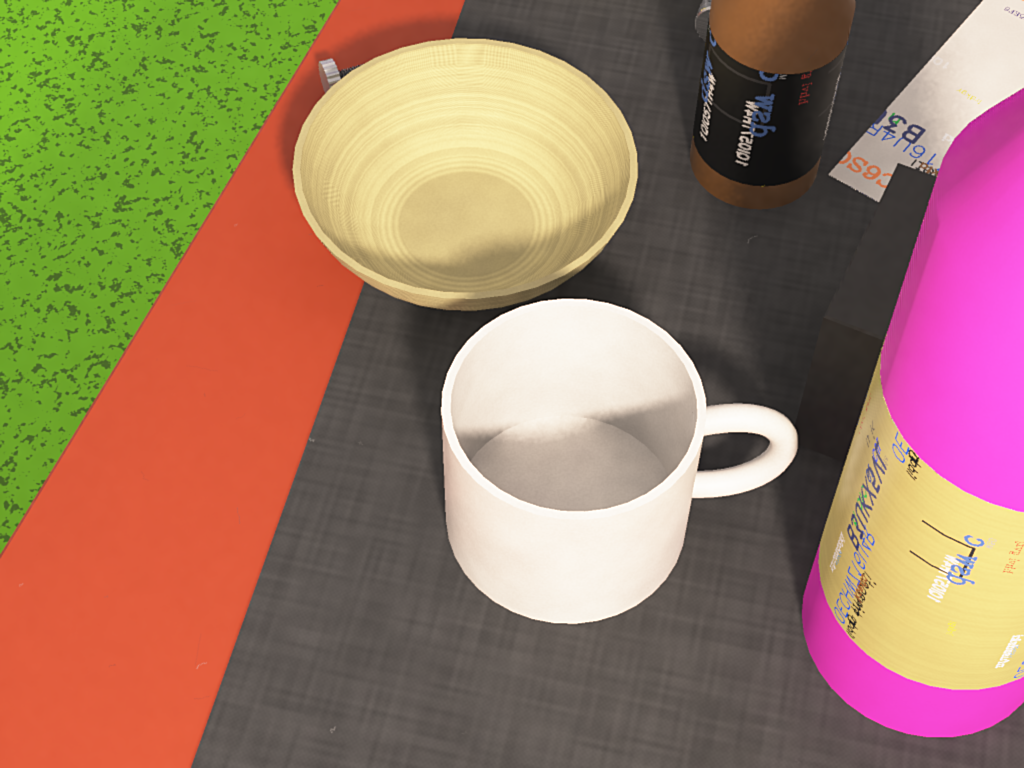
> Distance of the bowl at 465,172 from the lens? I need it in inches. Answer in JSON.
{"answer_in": 29.6}
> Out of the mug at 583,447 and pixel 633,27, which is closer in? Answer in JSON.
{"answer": "mug at 583,447"}
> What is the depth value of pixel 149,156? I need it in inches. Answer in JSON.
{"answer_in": 79.2}
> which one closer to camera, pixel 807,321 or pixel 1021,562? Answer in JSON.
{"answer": "pixel 1021,562"}
